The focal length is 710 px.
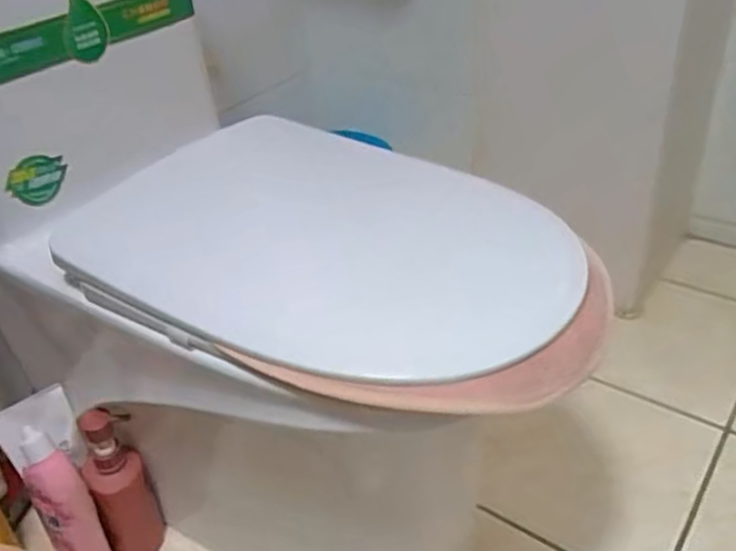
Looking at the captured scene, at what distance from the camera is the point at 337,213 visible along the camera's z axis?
0.805m

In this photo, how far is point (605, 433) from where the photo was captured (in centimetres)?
105.9

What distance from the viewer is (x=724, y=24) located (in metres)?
1.258

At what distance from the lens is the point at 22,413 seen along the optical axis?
831 millimetres

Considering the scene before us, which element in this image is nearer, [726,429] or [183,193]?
[183,193]

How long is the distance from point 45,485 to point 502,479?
579mm

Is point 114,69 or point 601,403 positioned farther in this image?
point 601,403

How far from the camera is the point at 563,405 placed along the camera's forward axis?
1092mm

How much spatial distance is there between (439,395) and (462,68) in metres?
1.101

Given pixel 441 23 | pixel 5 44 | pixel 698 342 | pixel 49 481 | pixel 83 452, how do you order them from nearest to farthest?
pixel 5 44 → pixel 49 481 → pixel 83 452 → pixel 698 342 → pixel 441 23

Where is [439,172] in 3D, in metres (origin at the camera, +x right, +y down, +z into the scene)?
(0.079, -0.117, 0.800)

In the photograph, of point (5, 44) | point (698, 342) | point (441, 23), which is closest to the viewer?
point (5, 44)

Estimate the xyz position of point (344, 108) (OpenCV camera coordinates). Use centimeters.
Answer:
(-5.1, -35.3, 147.6)

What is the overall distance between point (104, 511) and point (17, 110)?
471mm

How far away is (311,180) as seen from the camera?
801 millimetres

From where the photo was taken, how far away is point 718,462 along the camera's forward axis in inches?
40.17

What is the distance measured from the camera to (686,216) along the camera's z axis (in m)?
1.467

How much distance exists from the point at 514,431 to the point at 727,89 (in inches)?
30.33

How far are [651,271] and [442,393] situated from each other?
43.70 inches

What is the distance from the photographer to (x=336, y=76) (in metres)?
1.374

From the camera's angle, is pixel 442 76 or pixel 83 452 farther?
pixel 442 76

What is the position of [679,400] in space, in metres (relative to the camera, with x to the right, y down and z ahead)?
(0.455, 0.183, 1.097)

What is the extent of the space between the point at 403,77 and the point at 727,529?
0.980 m
